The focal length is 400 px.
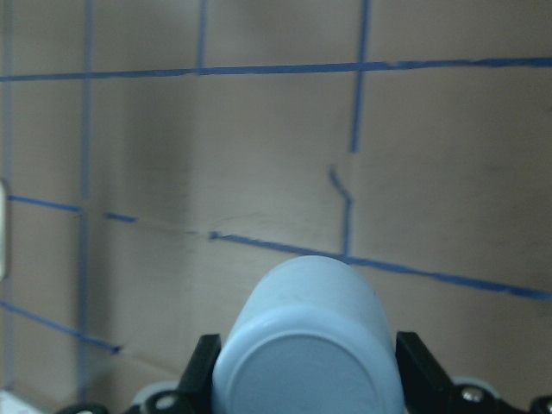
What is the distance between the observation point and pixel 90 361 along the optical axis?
28.80 inches

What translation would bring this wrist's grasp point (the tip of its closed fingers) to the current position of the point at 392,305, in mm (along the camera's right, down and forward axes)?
(122, 61, 316)

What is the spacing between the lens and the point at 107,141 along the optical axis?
2.238ft

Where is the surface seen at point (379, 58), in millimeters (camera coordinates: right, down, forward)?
(116, -172, 470)

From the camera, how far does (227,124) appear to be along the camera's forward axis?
57.0 cm

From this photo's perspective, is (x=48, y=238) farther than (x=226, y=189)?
Yes

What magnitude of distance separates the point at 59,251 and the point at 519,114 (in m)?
0.772

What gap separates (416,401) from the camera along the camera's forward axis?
132mm

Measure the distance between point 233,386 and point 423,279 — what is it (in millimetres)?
387

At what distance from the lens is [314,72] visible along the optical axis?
19.98 inches

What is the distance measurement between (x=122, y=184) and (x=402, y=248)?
1.527ft

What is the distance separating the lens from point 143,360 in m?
0.668

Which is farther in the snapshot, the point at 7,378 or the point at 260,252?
the point at 7,378

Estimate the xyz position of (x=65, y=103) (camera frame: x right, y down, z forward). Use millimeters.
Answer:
(-393, -185, 727)

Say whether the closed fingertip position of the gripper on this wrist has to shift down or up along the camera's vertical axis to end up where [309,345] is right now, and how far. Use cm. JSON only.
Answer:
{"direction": "up", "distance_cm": 2.0}

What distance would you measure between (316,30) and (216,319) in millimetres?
426

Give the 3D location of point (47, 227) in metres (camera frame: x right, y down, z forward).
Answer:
(-0.453, 0.044, 0.770)

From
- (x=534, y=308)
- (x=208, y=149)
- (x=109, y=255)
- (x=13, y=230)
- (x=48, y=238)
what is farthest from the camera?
(x=13, y=230)

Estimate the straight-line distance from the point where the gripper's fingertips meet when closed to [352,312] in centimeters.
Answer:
4.7

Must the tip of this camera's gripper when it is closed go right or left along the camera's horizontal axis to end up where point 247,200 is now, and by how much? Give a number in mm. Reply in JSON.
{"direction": "left", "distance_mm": 59}

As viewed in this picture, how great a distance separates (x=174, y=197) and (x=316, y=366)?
540 mm

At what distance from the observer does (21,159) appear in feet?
2.619

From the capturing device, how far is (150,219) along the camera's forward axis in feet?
2.117

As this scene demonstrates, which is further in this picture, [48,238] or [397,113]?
[48,238]

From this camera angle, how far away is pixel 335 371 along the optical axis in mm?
113

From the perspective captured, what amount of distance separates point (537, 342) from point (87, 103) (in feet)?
2.446

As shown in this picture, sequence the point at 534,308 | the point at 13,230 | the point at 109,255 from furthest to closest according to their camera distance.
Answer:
the point at 13,230 → the point at 109,255 → the point at 534,308
